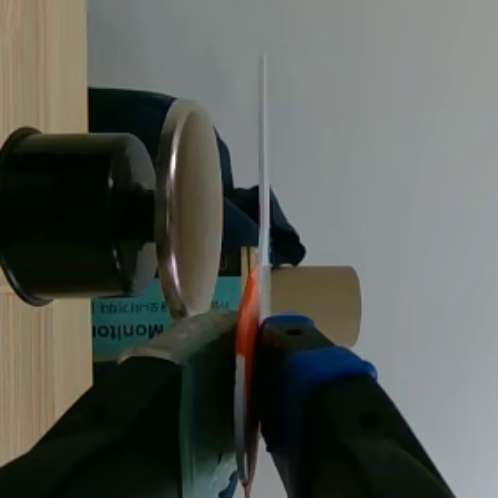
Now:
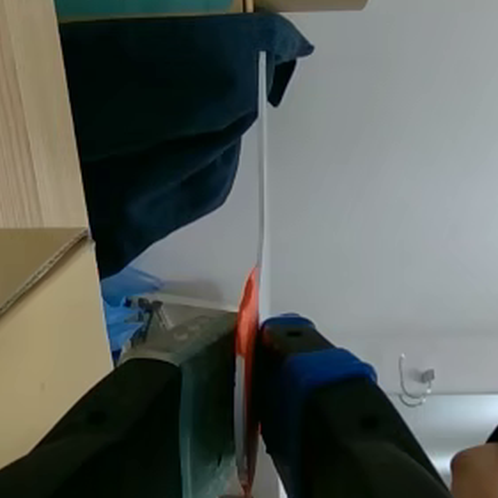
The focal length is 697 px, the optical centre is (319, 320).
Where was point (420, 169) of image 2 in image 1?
hidden
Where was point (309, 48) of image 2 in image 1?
hidden
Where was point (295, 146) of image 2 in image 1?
hidden
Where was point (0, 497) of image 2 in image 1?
on the gripper
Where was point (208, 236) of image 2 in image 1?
out of view
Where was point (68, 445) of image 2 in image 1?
on the gripper
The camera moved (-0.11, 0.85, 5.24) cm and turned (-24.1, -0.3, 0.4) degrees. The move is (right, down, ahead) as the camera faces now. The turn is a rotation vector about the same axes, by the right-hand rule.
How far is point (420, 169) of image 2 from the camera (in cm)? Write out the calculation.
In image 1: hidden, so can't triangulate
Depth ≈ 158.1 cm
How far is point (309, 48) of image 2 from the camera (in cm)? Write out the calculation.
In image 1: hidden, so can't triangulate
Depth ≈ 66.5 cm
